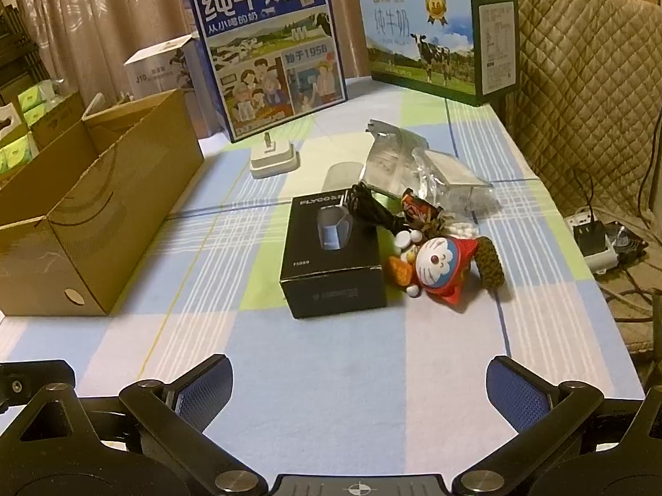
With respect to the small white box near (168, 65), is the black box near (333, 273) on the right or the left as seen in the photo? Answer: Right.
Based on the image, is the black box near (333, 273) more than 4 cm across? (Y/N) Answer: Y.
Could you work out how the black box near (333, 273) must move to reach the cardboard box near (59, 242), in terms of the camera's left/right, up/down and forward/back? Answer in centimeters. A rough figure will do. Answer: Left 26 cm, up 3 cm, back 0 cm.
